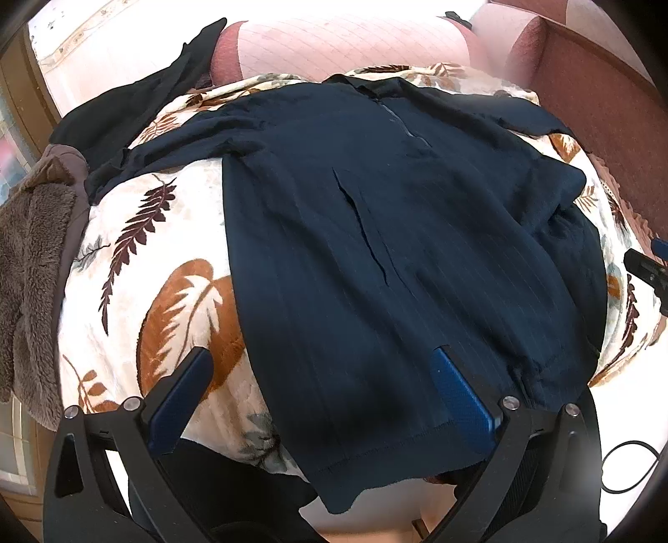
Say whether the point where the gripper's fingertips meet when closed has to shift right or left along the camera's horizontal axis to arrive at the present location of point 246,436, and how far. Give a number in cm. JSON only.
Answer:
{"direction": "left", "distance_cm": 5.3}

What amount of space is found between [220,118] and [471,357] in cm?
38.2

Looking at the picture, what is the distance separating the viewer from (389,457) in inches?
5.16

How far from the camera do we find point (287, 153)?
0.257 metres

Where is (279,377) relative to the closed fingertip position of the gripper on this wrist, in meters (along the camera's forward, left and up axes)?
(0.027, 0.029, -0.031)

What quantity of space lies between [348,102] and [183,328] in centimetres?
36.3

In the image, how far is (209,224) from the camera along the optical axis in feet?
0.750

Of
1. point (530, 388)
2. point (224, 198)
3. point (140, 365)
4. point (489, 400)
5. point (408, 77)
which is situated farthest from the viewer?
point (408, 77)

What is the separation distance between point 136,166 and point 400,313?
1.285 feet

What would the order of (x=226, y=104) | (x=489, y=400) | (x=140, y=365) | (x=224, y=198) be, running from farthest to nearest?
(x=226, y=104), (x=224, y=198), (x=140, y=365), (x=489, y=400)

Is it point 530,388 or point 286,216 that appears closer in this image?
point 530,388

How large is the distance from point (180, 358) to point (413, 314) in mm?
173

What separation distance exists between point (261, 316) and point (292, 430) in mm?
82

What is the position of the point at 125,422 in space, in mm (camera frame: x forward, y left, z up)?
(52, 62, -45)

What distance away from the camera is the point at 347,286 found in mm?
182

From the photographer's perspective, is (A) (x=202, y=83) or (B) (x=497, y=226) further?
(A) (x=202, y=83)

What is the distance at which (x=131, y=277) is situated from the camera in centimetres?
20.1

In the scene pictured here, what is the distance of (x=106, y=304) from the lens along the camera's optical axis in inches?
7.41

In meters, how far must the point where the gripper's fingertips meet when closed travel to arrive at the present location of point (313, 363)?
0.038

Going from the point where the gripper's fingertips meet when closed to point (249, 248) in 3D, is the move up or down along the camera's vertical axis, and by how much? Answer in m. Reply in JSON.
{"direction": "up", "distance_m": 0.058}

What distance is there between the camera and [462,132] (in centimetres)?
26.4

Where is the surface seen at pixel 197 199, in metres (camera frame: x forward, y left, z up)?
(0.247, 0.137, 0.084)

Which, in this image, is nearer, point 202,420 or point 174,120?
point 202,420

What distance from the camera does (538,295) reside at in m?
0.133

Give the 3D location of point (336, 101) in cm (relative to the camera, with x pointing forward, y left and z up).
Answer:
(32.4, -1.9, 26.3)

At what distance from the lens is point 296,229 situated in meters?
0.210

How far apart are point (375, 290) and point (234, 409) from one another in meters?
0.129
